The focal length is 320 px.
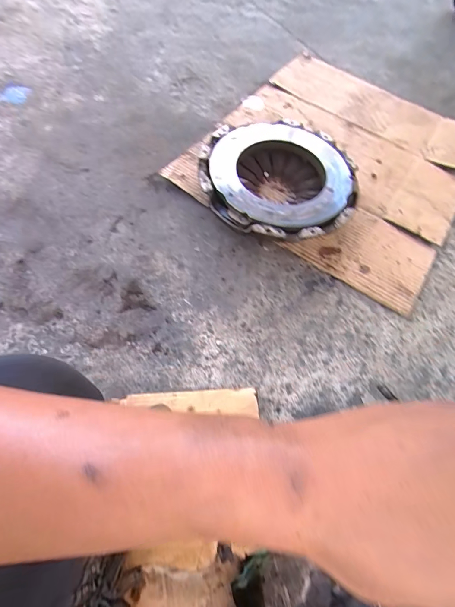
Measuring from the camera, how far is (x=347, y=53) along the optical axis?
3.089 feet

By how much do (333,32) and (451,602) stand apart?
4.346 ft

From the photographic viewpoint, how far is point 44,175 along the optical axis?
0.64 meters

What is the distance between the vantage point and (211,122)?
0.76m

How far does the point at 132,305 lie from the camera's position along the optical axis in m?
0.53

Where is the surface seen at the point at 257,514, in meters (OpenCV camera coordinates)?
(0.011, 0.076, 0.115)

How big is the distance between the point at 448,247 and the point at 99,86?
87.3cm

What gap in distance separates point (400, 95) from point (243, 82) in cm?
42.0

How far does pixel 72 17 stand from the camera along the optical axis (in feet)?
2.96

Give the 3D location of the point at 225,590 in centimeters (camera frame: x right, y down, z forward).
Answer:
(-0.2, 33.4, 37.2)

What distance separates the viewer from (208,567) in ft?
1.23

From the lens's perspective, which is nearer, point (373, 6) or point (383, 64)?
point (383, 64)

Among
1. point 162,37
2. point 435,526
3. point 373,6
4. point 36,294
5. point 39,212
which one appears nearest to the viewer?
point 435,526

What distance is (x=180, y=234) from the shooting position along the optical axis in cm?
60.5

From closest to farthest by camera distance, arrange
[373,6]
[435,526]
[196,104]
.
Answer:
[435,526] → [196,104] → [373,6]

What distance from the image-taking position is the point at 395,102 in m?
0.83

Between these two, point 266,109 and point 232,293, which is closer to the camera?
point 232,293

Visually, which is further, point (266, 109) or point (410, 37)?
point (410, 37)

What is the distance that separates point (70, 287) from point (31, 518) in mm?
453

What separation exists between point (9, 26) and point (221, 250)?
0.91m

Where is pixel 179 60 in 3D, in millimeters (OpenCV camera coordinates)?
(-127, -639, 842)

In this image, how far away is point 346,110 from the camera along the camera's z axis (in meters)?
0.81

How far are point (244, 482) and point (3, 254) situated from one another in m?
0.61
